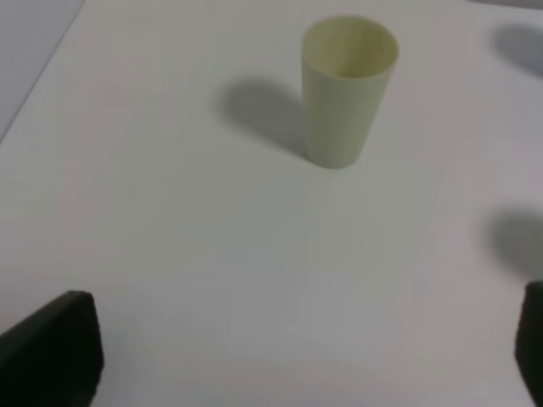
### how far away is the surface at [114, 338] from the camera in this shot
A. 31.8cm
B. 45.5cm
A.

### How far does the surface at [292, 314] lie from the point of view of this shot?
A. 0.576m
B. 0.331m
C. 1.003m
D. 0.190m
B.

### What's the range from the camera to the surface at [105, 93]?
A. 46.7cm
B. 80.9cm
A.

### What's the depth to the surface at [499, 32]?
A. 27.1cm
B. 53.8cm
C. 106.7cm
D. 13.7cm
B.

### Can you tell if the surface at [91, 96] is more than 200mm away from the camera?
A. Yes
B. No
A.

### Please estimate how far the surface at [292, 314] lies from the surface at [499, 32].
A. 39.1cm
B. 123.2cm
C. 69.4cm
A.

